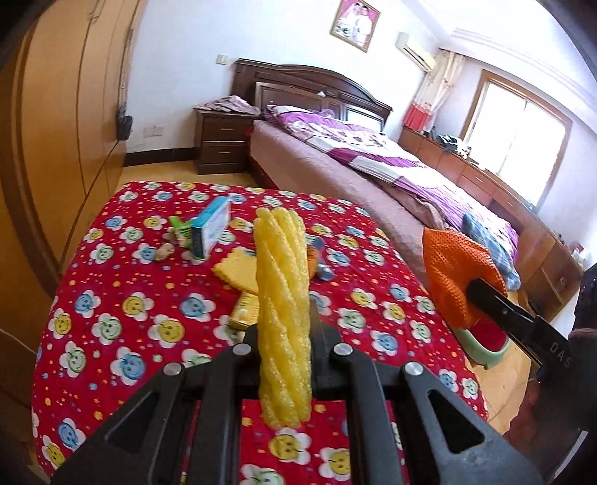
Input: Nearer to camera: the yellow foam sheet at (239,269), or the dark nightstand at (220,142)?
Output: The yellow foam sheet is in front.
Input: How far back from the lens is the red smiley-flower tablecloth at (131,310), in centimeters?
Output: 20.1 centimeters.
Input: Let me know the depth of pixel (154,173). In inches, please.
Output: 60.0 inches from the camera.
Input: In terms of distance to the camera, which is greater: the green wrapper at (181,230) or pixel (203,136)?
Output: Pixel (203,136) is the farther one.
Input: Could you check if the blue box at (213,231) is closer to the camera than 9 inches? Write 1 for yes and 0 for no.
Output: 0
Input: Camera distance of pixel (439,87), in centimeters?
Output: It's 226.5 centimeters away.
